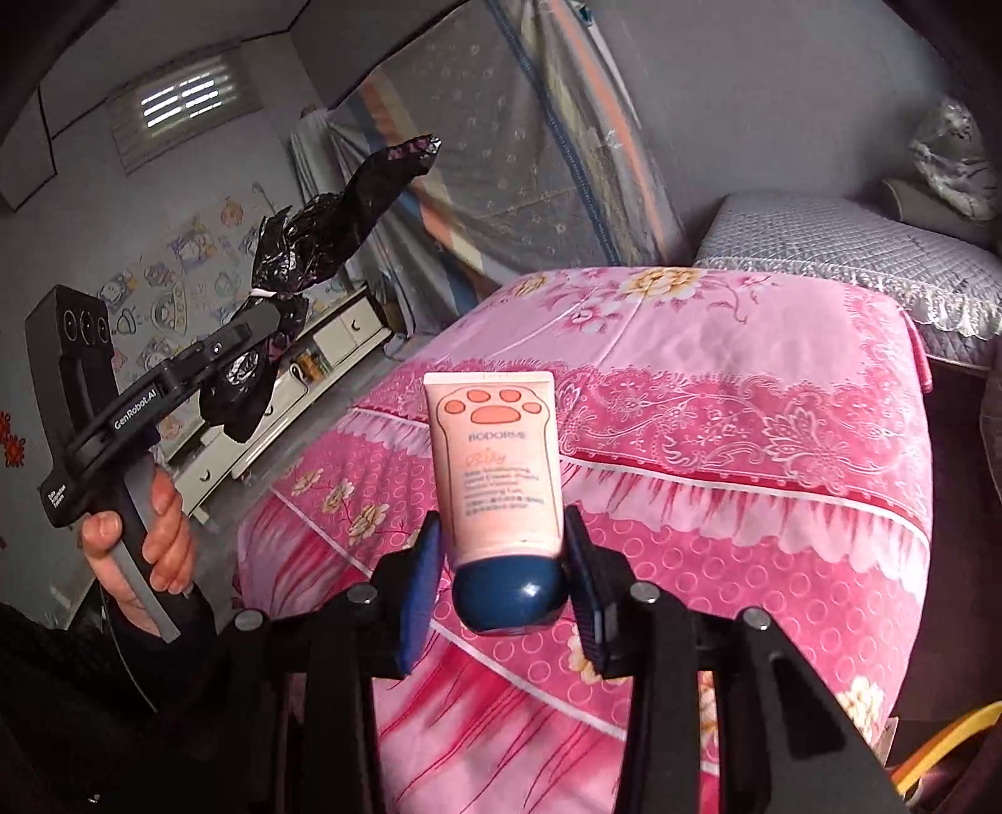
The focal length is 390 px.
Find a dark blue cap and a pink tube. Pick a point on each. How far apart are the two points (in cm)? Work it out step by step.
Dark blue cap: at (511, 595), depth ≈ 9.2 cm
Pink tube: at (495, 458), depth ≈ 11.9 cm
Offset in the image plane ≈ 3.4 cm
Depth offset = 11.9 - 9.2 = 2.7 cm
Distance = √(offset in the image plane² + depth offset²) = √(3.4² + 2.7²) = 4.3 cm
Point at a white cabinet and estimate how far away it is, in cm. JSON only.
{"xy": [339, 339], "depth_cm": 236.6}
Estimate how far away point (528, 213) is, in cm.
143.5
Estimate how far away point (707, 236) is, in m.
0.93
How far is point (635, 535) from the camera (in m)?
0.25
